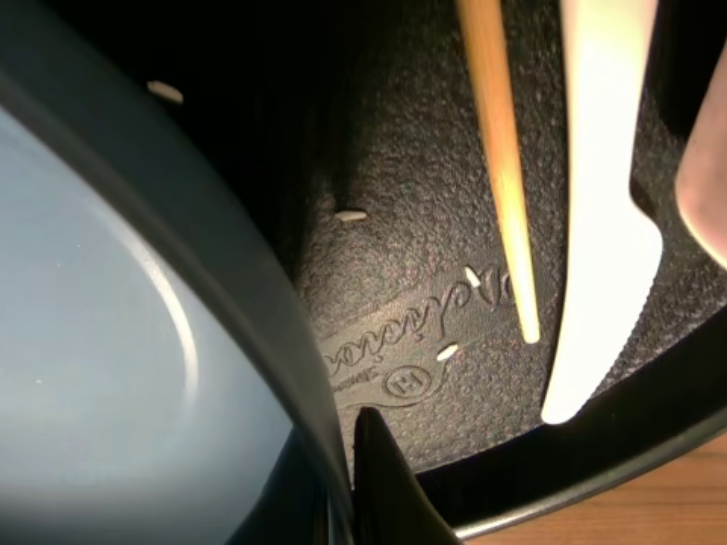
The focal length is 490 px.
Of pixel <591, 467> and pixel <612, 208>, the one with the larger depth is pixel <591, 467>.
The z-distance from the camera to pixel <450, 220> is 109 mm.
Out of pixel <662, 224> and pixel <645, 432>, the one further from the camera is pixel <645, 432>.
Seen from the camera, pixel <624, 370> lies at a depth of 141 mm.
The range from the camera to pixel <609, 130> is 99 mm.
